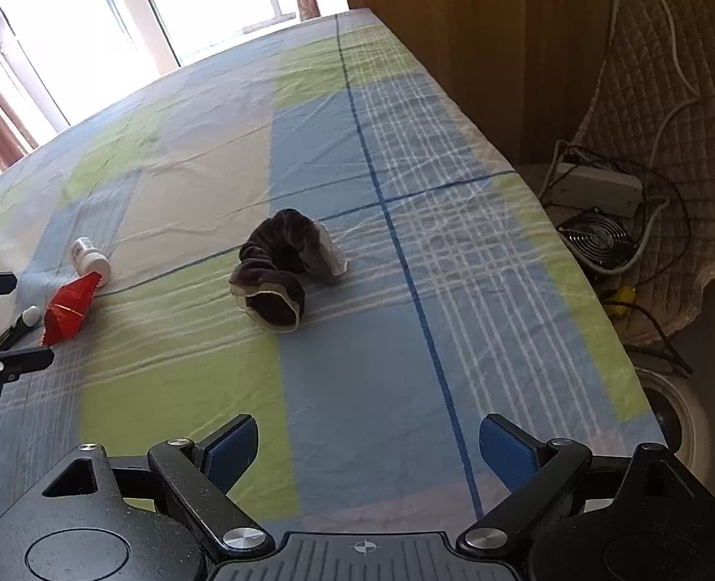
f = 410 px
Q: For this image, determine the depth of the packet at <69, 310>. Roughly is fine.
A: ~24 cm.
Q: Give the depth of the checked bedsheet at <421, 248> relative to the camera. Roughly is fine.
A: ~24 cm.
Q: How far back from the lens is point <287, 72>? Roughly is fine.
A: ~43 cm.
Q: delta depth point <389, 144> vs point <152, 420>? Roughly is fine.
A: ~10 cm.
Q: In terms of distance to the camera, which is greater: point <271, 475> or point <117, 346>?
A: Point <117, 346>.
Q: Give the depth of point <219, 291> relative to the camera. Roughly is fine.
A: ~25 cm.
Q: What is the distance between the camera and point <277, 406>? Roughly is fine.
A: ~20 cm.
